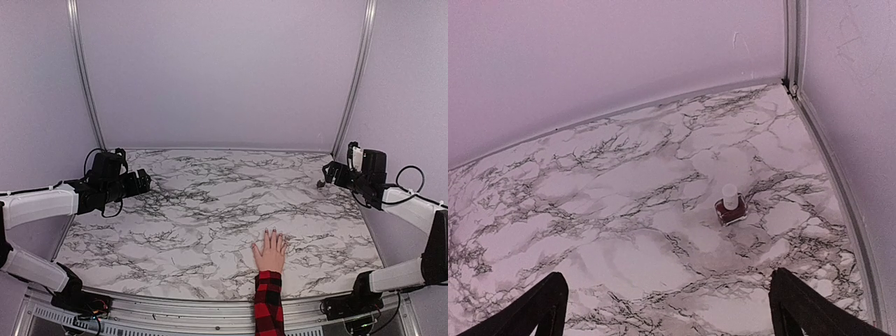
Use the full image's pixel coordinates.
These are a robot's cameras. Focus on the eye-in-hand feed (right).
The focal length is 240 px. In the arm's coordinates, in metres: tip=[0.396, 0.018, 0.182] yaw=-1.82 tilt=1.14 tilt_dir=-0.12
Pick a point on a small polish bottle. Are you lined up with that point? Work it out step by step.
Small polish bottle: pixel (731, 207)
Spot straight below the gripper: (711, 309)
Error right in the image ≈ 0.036 m
Error up in the image ≈ 0.103 m
Image right, in the arm's axes = (cos(yaw), sin(yaw)) = (cos(-1.82), sin(-1.82)) = (-0.247, -0.969)
Image up, in the arm's axes = (-sin(yaw), cos(yaw)) = (0.969, -0.247)
Move = error right * image right + error up * image up = 0.036 * (-0.247, -0.969) + 0.103 * (0.969, -0.247) = (0.091, -0.060) m
New position = tip + move = (0.396, 0.018) + (0.091, -0.060) = (0.487, -0.042) m
Distance to move = sqrt(0.091^2 + (-0.060)^2) = 0.109 m
Lined up (within 0.02 m)? 0.109 >= 0.02, so no
